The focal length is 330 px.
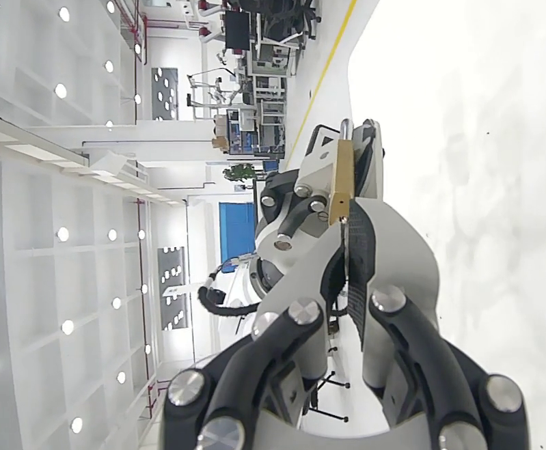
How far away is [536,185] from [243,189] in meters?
6.691

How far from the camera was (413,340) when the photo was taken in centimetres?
8.5

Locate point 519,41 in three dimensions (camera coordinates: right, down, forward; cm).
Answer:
(19.5, -14.8, 22.7)

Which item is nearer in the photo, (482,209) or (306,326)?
(306,326)

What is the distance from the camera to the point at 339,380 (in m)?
3.425

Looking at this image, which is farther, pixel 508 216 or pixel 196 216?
pixel 196 216

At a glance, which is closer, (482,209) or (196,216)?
(482,209)

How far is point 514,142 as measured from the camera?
0.796ft

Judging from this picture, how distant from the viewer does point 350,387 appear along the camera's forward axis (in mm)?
3171

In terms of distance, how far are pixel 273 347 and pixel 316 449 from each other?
0.092 ft

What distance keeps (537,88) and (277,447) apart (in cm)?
28.8

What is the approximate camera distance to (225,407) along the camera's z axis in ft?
0.256

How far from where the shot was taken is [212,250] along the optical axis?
7.093m

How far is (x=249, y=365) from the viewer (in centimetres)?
8.7

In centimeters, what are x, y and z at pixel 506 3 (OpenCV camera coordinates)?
(19.3, -18.8, 23.6)

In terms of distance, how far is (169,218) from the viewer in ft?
24.178

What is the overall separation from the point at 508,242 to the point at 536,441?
170mm
